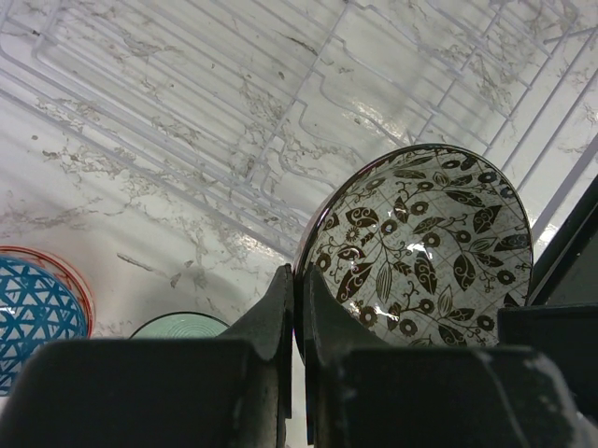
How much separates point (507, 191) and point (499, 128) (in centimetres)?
22.1

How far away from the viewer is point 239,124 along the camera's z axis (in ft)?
1.063

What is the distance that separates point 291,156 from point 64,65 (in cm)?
20.4

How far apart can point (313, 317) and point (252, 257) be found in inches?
10.40

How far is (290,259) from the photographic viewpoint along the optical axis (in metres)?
0.352

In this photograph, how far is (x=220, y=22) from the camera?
0.307 meters

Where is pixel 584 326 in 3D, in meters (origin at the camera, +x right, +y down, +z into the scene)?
(0.086, 0.031, 0.111)

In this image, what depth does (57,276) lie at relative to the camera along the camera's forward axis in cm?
26.2

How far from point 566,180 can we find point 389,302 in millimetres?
287

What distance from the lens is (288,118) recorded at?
0.327 metres

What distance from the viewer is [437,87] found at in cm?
33.3

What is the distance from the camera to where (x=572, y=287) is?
38.5cm

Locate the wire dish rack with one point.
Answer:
(187, 83)

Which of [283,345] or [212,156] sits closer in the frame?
[283,345]

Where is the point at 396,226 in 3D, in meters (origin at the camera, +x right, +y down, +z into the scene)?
(0.048, 0.001, 0.192)

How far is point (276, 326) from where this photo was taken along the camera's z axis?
0.084 metres

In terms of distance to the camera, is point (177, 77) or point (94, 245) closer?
point (177, 77)

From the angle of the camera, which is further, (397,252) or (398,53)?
(398,53)
